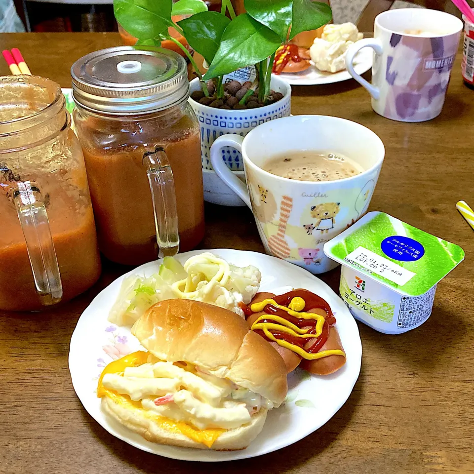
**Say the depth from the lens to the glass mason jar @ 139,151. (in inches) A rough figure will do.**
20 inches

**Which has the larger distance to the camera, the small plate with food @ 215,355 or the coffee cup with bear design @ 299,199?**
the coffee cup with bear design

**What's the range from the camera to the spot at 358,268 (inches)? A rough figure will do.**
19 inches

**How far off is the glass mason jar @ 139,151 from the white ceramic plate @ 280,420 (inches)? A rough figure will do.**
7 inches

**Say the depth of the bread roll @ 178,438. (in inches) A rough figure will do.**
16 inches

